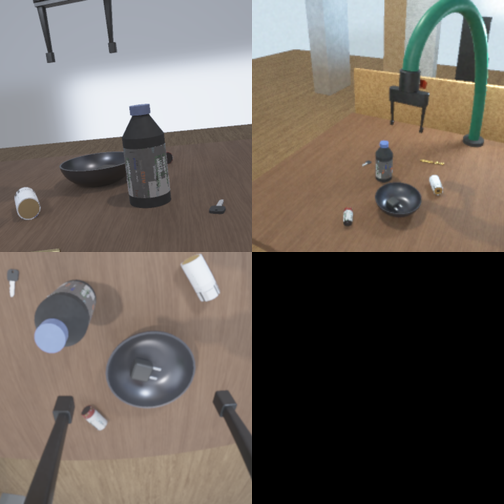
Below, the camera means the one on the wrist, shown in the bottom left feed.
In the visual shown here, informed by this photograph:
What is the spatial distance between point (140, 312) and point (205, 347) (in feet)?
0.432

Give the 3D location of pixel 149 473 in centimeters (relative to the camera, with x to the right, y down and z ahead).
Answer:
(19.8, 76.9, 167.7)

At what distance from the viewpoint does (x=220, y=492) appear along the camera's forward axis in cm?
202.1

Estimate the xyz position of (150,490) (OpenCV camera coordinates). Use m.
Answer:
(0.236, 1.041, 1.866)

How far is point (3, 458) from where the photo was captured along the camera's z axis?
5.185 feet

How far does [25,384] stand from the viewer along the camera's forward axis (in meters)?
0.397

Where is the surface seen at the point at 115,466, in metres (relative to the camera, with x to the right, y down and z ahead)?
(-0.069, 0.673, 1.602)

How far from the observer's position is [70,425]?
0.462m

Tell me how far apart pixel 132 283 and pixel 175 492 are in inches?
82.07

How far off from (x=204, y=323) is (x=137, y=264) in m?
0.142

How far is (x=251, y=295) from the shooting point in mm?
311

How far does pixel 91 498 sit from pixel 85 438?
181.5cm

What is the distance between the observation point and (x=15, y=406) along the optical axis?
42.9 cm

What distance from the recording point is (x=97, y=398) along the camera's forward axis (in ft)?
1.377

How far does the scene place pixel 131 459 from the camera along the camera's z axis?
5.091 feet

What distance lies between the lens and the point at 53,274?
0.287 meters
